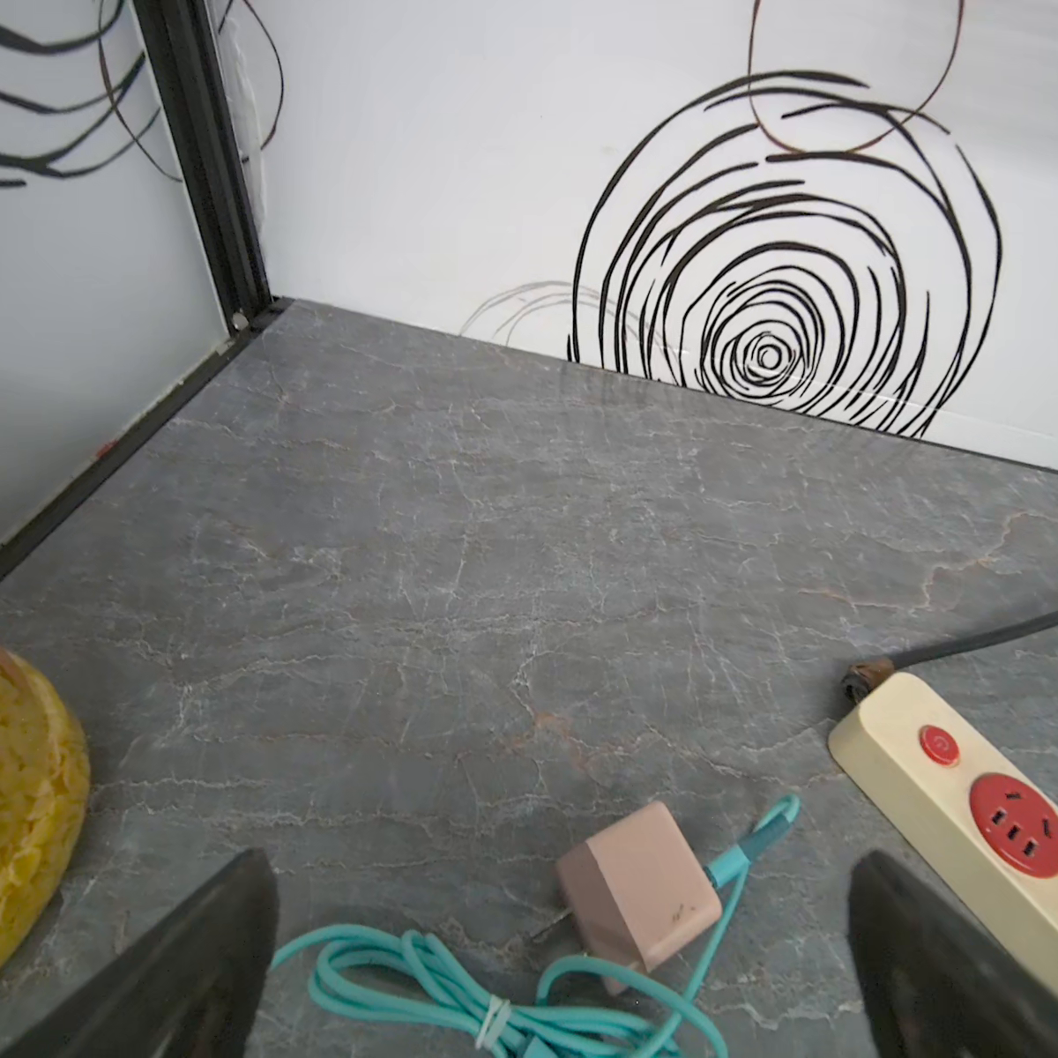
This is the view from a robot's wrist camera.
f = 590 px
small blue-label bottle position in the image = Not in frame
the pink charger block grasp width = 0.046 m
